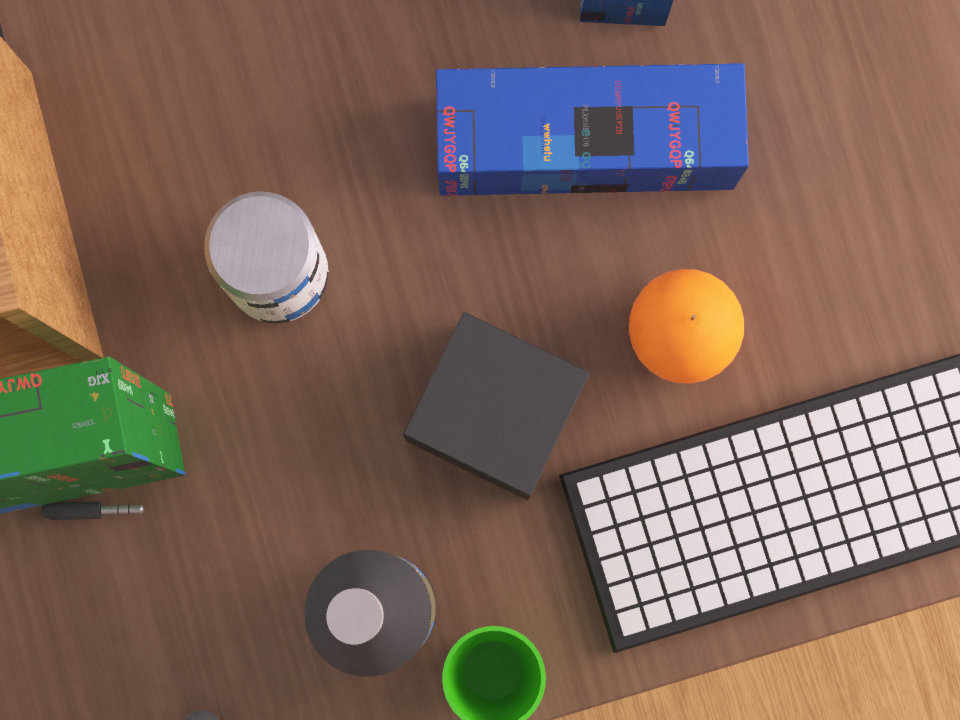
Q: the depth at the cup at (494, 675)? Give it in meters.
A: 1.26
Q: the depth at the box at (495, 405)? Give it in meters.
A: 1.23
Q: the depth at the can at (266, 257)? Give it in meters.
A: 1.19
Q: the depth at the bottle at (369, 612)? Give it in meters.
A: 0.98
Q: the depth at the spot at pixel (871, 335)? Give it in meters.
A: 1.30
